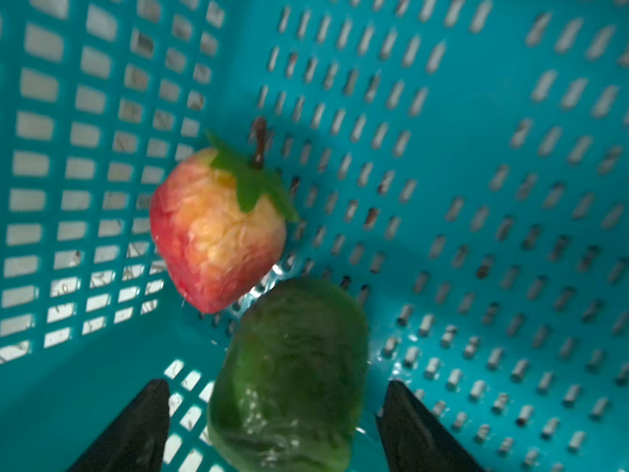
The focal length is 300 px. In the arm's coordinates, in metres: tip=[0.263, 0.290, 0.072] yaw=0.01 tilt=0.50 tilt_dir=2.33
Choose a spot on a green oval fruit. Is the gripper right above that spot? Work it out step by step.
Green oval fruit: at (289, 384)
Spot straight below the gripper: (273, 398)
Gap right in the picture: about 0.005 m
Gap up in the picture: about 0.005 m
Picture right, in the arm's axes = (cos(yaw), sin(yaw)) = (cos(0.01), sin(0.01)) = (1.000, 0.010)
Picture up, in the arm's axes = (-sin(yaw), cos(yaw)) = (-0.010, 1.000)
Move = gap right * picture right + gap up * picture up = 0.005 * (1.000, 0.010) + 0.005 * (-0.010, 1.000) = (0.005, 0.005) m
Goal = tip + move = (0.263, 0.290) + (0.005, 0.005) = (0.268, 0.295) m
Distance to move = sqrt(0.005^2 + 0.005^2) = 0.007 m
Lined up (within 0.02 m)? 0.007 < 0.02, so yes
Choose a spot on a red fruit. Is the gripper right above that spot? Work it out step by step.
Red fruit: at (217, 234)
Spot straight below the gripper: (273, 398)
Gap right in the picture: about -0.022 m
Gap up in the picture: about 0.047 m
Picture right, in the arm's axes = (cos(yaw), sin(yaw)) = (cos(0.01), sin(0.01)) = (1.000, 0.010)
Picture up, in the arm's axes = (-sin(yaw), cos(yaw)) = (-0.010, 1.000)
Move = gap right * picture right + gap up * picture up = -0.022 * (1.000, 0.010) + 0.047 * (-0.010, 1.000) = (-0.022, 0.047) m
Goal = tip + move = (0.263, 0.290) + (-0.022, 0.047) = (0.241, 0.337) m
Distance to move = sqrt((-0.022)^2 + 0.047^2) = 0.052 m
Lined up (within 0.02 m)? 0.052 >= 0.02, so no
